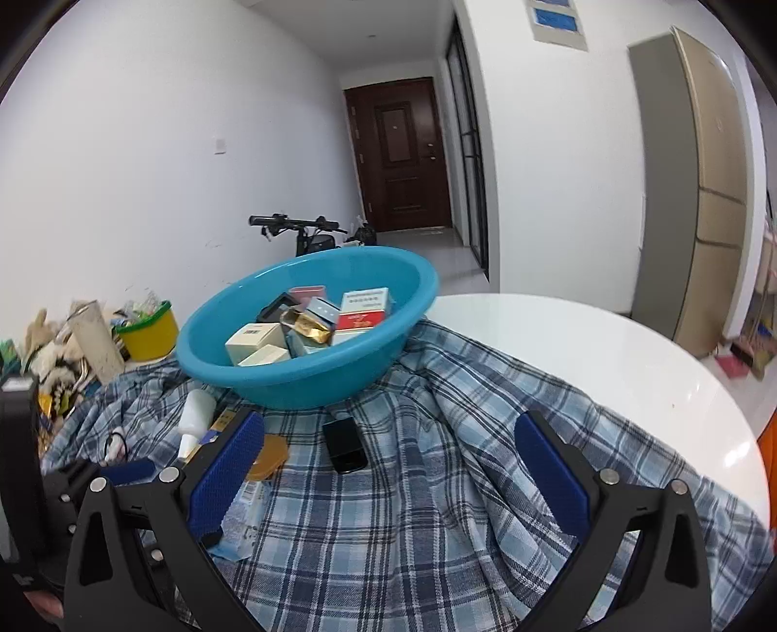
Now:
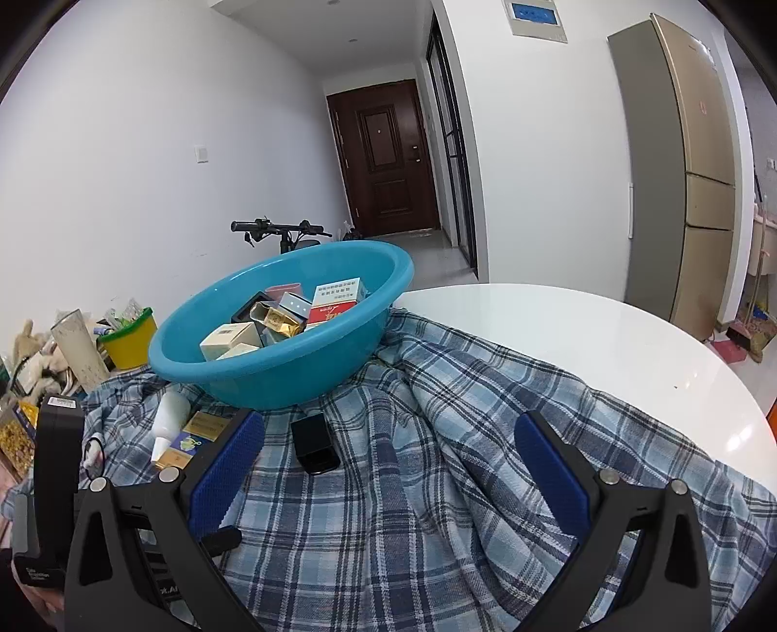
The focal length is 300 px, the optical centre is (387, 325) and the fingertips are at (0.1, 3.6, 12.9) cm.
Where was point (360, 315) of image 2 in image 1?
[391, 329]
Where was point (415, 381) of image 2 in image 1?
[438, 390]
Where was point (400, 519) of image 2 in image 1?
[426, 516]
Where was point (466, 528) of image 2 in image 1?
[483, 524]
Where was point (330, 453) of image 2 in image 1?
[359, 454]
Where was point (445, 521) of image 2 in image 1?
[465, 518]
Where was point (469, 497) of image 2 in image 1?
[487, 497]
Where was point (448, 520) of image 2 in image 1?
[468, 517]
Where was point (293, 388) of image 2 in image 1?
[321, 391]
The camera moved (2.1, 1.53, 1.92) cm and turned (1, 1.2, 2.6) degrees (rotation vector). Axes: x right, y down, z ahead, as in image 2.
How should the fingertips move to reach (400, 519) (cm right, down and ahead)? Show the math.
Match in image 1: (426, 516)
Lens distortion: too large to triangulate
Depth by eye ≈ 14.9 cm
Right of the camera ≈ 0.8 cm
Down from the camera ≈ 11.4 cm
From the fingertips = (right, down, depth) − fingertips = (0.8, 11.4, 14.9) − (0.1, 3.6, 12.9) = (0.7, 7.8, 2.0) cm
Between the fingers? no
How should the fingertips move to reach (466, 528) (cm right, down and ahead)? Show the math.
Match in image 1: (483, 524)
Lens distortion: too large to triangulate
Depth by eye ≈ 14.0 cm
Right of the camera ≈ 4.6 cm
Down from the camera ≈ 11.8 cm
From the fingertips = (right, down, depth) − fingertips = (4.6, 11.8, 14.0) − (0.1, 3.6, 12.9) = (4.5, 8.2, 1.1) cm
Between the fingers? no
